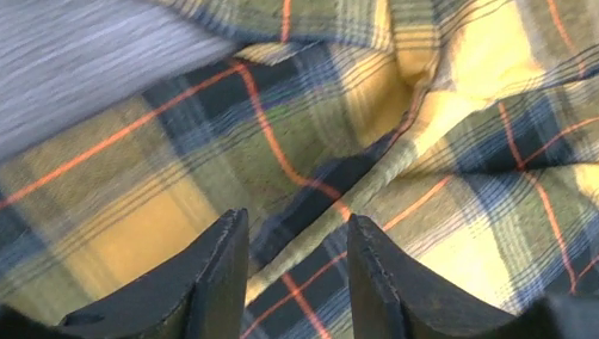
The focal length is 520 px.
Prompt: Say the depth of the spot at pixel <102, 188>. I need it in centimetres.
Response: approximately 19.2 cm

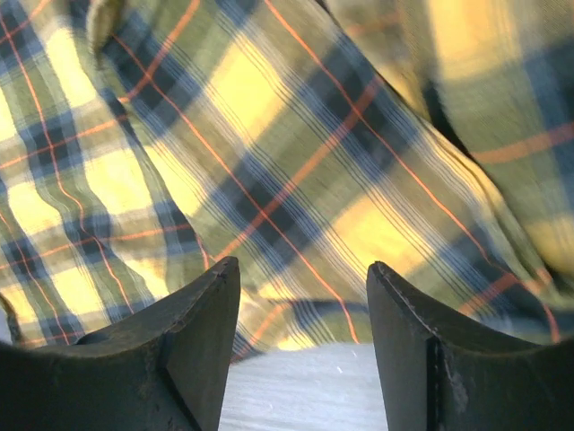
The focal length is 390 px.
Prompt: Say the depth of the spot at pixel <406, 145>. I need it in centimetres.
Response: approximately 21.2 cm

